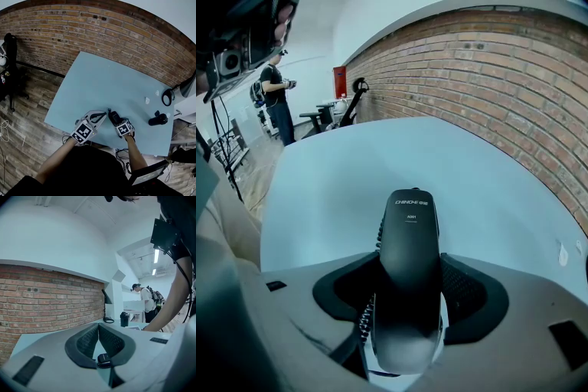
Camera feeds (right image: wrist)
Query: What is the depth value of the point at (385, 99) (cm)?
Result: 101.2
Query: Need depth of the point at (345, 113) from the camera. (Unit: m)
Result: 1.142
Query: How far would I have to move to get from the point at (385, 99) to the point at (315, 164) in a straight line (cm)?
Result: 116.3
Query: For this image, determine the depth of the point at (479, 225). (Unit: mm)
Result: 167
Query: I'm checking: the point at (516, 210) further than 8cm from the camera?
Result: Yes
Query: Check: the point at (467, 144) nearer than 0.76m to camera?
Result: Yes
